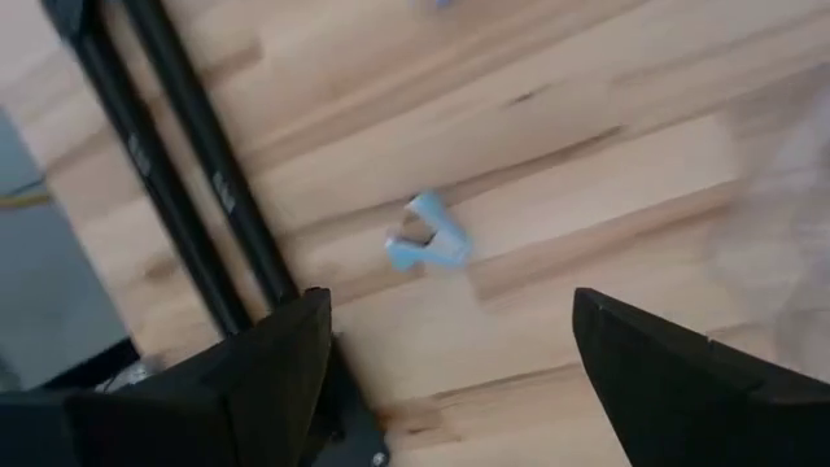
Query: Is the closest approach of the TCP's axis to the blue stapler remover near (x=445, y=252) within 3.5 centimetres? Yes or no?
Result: No
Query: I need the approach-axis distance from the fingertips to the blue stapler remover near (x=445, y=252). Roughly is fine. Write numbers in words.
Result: Seventeen centimetres
